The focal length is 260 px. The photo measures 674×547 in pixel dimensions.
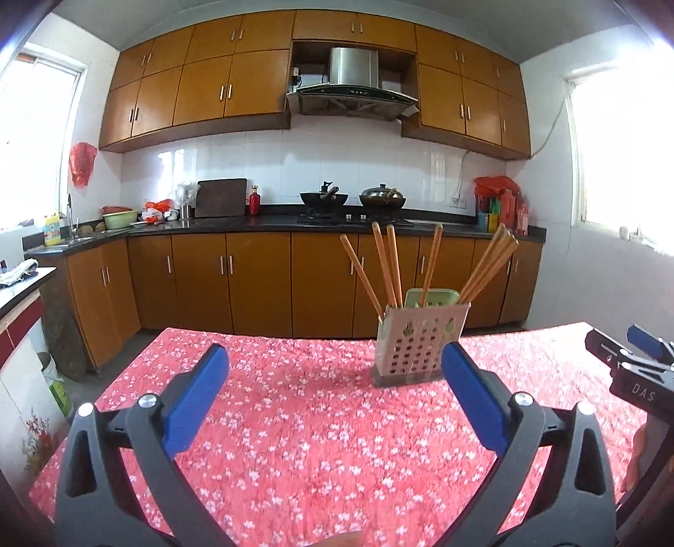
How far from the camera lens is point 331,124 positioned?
1.765 meters

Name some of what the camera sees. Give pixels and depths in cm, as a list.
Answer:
- perforated utensil holder (421,345): 36.5 cm
- range hood (353,86): 128.2 cm
- red floral tablecloth (316,421): 30.5 cm

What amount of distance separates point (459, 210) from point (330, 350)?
6.657 feet

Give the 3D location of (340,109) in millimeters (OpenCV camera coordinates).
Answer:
(29, -1189, 1585)

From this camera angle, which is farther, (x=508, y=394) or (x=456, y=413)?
(x=456, y=413)

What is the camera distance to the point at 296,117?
67.89 inches

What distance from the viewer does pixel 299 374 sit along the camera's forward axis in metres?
0.404

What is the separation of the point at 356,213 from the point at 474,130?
1.135 meters

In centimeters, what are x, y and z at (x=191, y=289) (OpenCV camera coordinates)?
(-89.8, 8.9, 143.2)

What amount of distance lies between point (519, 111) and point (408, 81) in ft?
3.363

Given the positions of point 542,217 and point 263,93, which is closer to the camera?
point 263,93

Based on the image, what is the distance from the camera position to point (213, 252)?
1.385m

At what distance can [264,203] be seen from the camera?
188.0 centimetres

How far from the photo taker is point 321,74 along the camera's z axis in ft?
5.304

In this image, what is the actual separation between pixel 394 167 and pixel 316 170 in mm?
619

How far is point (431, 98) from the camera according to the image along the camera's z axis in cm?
142.3

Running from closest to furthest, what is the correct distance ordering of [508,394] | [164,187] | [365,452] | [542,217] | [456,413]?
[508,394] → [365,452] → [456,413] → [542,217] → [164,187]

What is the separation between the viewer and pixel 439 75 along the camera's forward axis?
1370mm
